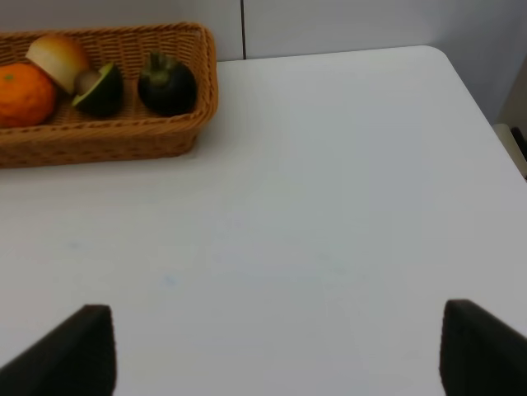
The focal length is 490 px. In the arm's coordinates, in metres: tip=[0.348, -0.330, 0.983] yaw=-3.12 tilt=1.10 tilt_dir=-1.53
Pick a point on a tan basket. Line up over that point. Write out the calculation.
Tan basket: pixel (72, 138)
Where the gripper would land: below the picture
Error right in the picture ≈ -0.192 m
Error up in the picture ≈ 0.300 m
Picture right, in the arm's axes = (cos(yaw), sin(yaw)) = (cos(-3.12), sin(-3.12)) = (-1.000, -0.022)
Picture up, in the arm's axes = (-sin(yaw), cos(yaw)) = (0.022, -1.000)
Move = error right * picture right + error up * picture up = -0.192 * (-1.000, -0.022) + 0.300 * (0.022, -1.000) = (0.199, -0.296) m
Target = tip + move = (0.348, -0.330) + (0.199, -0.296) = (0.547, -0.626) m
Distance to move = sqrt(0.199^2 + (-0.296)^2) = 0.357 m
Lined up before the move (within 0.02 m)? 0.357 >= 0.02, so no
